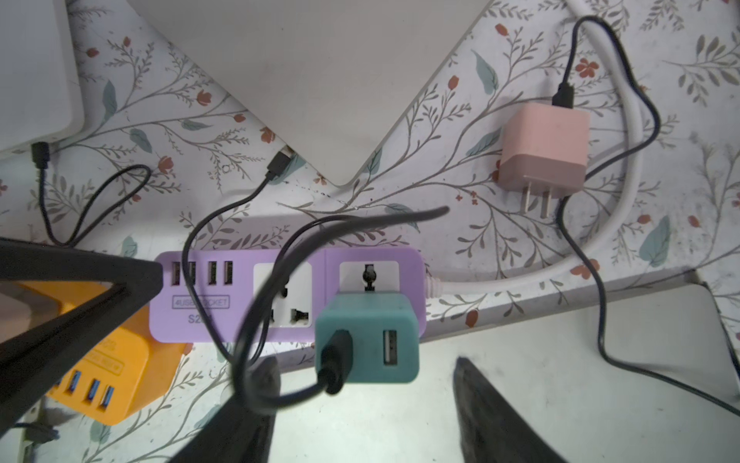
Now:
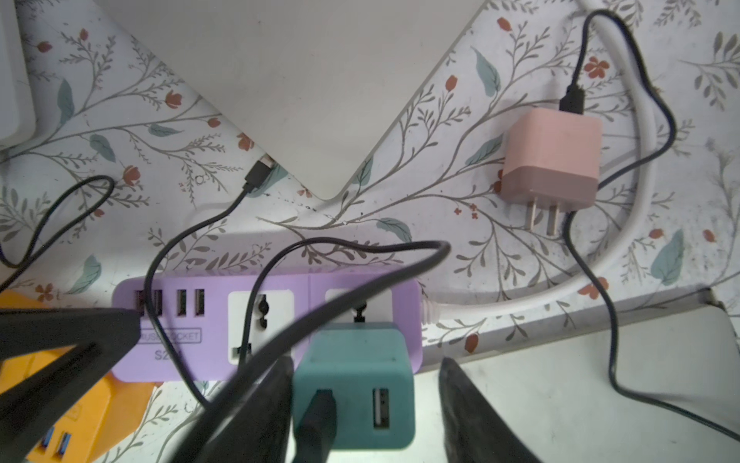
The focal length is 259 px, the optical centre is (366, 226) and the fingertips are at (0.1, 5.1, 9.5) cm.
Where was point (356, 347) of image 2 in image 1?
[368, 303]
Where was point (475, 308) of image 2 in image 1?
[475, 285]
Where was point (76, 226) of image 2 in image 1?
[116, 210]
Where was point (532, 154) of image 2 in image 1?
[526, 144]
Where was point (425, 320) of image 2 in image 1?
[428, 295]
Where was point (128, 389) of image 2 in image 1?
[163, 350]
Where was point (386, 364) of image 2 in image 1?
[394, 311]
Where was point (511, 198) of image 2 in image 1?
[507, 185]
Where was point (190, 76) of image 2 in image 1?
[219, 73]
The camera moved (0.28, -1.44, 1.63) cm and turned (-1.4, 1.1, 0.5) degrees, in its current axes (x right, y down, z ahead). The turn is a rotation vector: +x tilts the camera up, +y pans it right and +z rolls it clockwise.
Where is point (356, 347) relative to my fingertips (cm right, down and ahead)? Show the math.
Match in image 1: (368, 303)
Lens distortion: small
Corrected for the turn = (368, 303) rotated by (1.4, -1.1, -0.5) degrees = (364, 296)
Disparity in y = 296 - 347 = -51 px
Pixels from centre = 296 - 226 = 70 px
Depth = (focal length * move down - pixels from centre * move ahead) / disparity = (259 * (-1.44) - 70 * 1.63) / (-51) = (-372.96 - 114.1) / (-51) = -487.06 / (-51) = 9.6 cm
Right of the camera ≈ -0.4 cm
Down from the camera ≈ 4.2 cm
From the fingertips = (right, down, depth) - fingertips = (-0.4, 4.2, 9.6) - (0.1, 5.1, 9.5) = (-0.5, -0.9, 0.1) cm
Between the fingers? yes
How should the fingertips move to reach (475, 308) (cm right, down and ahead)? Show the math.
Match in image 1: (475, 285)
Lens distortion: small
Corrected for the turn = (475, 285) rotated by (1.4, -1.1, -0.5) degrees = (469, 277)
Disparity in y = 277 - 308 = -31 px
Pixels from centre = 277 - 226 = 51 px
Depth = (focal length * move down - pixels from centre * move ahead) / disparity = (259 * (-1.44) - 51 * 1.63) / (-31) = (-372.96 - 83.13) / (-31) = -456.09 / (-31) = 14.7 cm
Right of the camera ≈ 6.2 cm
Down from the camera ≈ 4.3 cm
From the fingertips = (right, down, depth) - fingertips = (6.2, 4.3, 14.7) - (0.1, 5.1, 9.5) = (6.1, -0.8, 5.2) cm
Between the fingers? no
